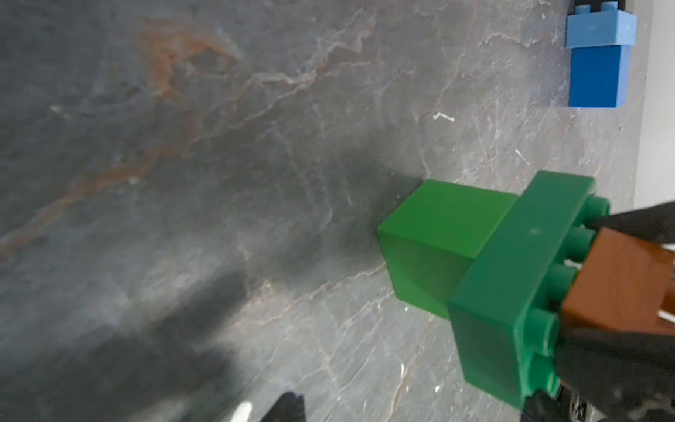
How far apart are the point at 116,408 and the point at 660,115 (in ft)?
2.316

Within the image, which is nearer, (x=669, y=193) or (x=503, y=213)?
(x=503, y=213)

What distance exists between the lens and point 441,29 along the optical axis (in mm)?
141

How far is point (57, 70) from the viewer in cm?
7.3

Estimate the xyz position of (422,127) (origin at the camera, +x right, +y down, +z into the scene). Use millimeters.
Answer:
(32, -29, 142)

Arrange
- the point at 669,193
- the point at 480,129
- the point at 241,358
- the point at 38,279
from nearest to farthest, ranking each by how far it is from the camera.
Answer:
the point at 38,279 < the point at 241,358 < the point at 480,129 < the point at 669,193

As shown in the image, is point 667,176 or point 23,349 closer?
point 23,349

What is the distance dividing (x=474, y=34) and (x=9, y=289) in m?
0.160

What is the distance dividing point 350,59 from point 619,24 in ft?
0.683

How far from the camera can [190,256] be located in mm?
93

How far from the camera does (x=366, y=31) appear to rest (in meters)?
0.116

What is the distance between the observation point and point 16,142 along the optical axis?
0.072m

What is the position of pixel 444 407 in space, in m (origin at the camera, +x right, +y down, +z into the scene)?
(0.052, 0.087, 0.187)

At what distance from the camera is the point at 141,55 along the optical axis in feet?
0.263

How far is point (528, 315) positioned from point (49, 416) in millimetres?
95

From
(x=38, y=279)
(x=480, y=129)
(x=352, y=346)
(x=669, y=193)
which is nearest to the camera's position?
(x=38, y=279)

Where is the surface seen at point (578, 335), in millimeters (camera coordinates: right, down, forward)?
(55, 27, 83)

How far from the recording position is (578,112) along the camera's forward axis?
0.275 m

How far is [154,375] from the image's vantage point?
0.093m

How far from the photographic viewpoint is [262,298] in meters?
0.108

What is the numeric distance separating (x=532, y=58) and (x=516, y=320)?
0.171 m

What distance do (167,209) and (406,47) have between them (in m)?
0.088

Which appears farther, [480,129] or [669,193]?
[669,193]
